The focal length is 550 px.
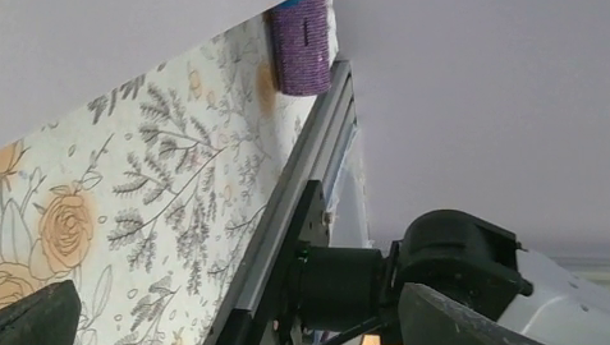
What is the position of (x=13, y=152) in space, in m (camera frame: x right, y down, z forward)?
(-0.088, -0.006, 0.158)

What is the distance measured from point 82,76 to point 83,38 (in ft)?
0.037

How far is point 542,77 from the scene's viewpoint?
0.624 metres

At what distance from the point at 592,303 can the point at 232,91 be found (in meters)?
0.254

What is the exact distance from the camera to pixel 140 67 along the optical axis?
0.629 feet

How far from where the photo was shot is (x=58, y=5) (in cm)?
16.1

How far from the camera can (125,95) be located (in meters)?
0.219

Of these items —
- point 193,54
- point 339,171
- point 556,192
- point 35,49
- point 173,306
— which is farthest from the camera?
point 556,192

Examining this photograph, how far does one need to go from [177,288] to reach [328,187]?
0.959 ft

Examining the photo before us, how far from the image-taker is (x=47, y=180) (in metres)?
0.173

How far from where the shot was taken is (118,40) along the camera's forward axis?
181mm

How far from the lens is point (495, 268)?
13.45 inches

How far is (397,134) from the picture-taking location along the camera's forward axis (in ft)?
2.266

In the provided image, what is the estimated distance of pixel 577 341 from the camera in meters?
0.342

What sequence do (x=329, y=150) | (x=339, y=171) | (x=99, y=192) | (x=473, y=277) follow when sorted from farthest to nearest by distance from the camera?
(x=339, y=171), (x=329, y=150), (x=473, y=277), (x=99, y=192)

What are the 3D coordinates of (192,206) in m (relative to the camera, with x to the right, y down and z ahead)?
(-0.057, 0.017, 0.272)

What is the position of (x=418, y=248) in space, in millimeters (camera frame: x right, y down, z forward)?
(72, 50, 361)

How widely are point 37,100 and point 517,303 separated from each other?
29.0 centimetres

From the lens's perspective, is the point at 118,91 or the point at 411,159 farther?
the point at 411,159

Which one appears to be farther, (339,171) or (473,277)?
(339,171)

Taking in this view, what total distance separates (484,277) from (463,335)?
243 mm

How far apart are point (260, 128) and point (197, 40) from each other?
6.12 inches

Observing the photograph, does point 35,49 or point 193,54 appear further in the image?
point 193,54
